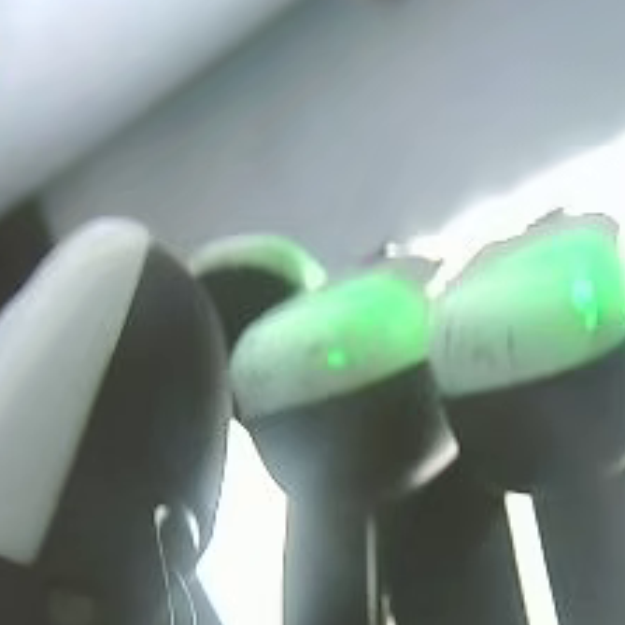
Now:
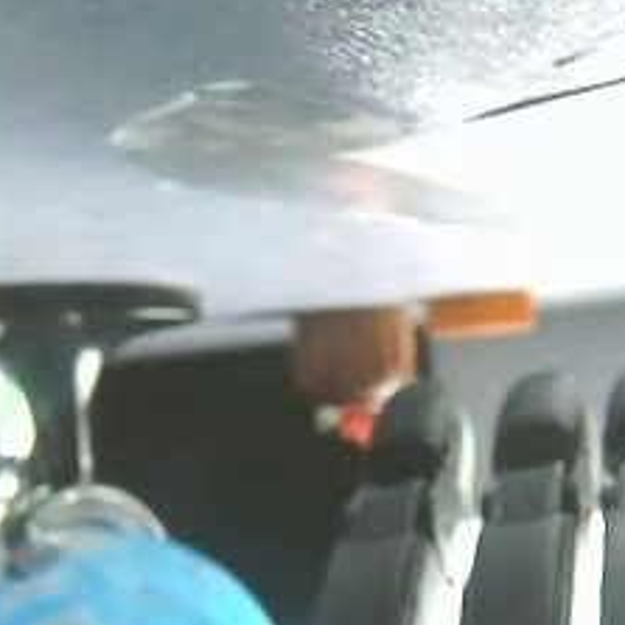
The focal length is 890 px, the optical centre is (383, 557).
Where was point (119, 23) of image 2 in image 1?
out of view
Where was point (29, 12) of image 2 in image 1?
out of view
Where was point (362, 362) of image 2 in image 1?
out of view
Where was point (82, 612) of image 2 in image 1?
out of view
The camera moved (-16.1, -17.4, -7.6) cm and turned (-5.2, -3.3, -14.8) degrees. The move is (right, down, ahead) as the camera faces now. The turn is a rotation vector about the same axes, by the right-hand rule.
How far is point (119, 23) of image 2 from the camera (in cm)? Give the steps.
Match in image 1: out of view, so can't triangulate
Depth: about 8.3 cm
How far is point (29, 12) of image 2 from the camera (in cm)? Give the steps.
Match in image 1: out of view, so can't triangulate
Depth: about 7.8 cm
